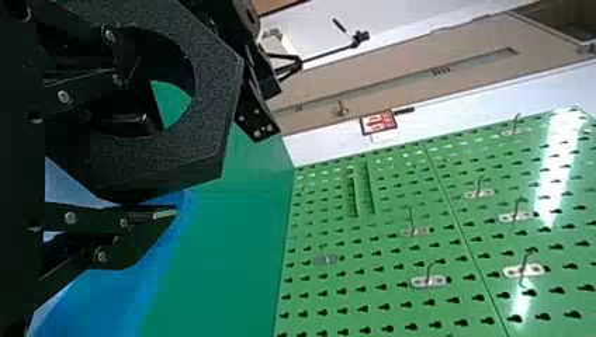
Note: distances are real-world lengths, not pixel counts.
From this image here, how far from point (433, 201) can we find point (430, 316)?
0.345m

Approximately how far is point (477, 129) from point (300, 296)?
83.7cm

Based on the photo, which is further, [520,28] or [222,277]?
[520,28]

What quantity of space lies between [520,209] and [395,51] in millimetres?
1754

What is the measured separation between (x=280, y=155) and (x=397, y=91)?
3.088ft

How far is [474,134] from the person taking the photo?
105.6cm

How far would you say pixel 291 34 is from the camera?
2.830 m

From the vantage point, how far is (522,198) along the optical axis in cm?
79.6

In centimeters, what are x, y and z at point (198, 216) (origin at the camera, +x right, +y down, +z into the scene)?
(-18.9, 8.6, 57.2)

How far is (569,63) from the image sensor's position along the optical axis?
141.0 centimetres

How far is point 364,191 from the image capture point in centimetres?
101.3

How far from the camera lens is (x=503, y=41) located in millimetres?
1800

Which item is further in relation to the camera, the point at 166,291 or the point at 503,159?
the point at 503,159

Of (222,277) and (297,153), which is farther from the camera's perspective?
(297,153)

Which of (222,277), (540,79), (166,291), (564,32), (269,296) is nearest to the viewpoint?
(166,291)

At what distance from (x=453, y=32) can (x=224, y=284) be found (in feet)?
7.627

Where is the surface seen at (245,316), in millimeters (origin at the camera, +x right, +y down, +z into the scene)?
(-113, 305, 633)

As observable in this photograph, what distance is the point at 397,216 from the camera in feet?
2.916

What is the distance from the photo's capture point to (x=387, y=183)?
1.007 meters

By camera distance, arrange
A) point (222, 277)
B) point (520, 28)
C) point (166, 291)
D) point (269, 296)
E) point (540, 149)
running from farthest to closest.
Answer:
point (520, 28) > point (540, 149) > point (269, 296) > point (222, 277) > point (166, 291)

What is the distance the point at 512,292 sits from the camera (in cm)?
63.6

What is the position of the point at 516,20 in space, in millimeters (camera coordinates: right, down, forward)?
(1414, -985, 1954)

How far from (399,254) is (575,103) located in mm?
1060
